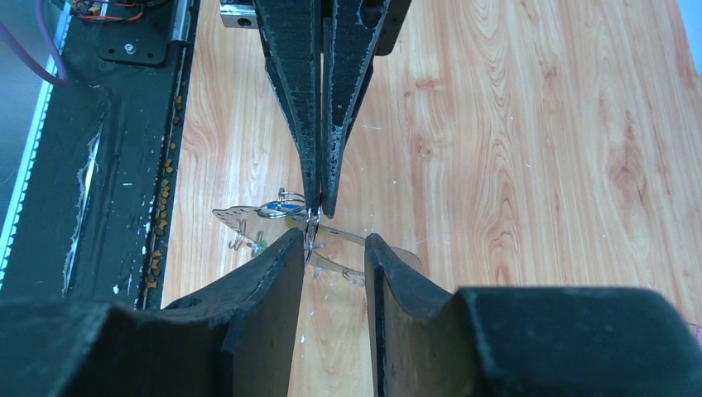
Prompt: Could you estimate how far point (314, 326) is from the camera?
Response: I'd say 35.6cm.

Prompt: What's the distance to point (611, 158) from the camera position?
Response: Maybe 46.2cm.

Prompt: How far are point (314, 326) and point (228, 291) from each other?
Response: My estimate is 29.4cm.

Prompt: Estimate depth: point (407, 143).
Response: That's 42.3cm.

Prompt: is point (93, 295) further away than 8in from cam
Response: Yes

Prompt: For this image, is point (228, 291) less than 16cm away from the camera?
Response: Yes

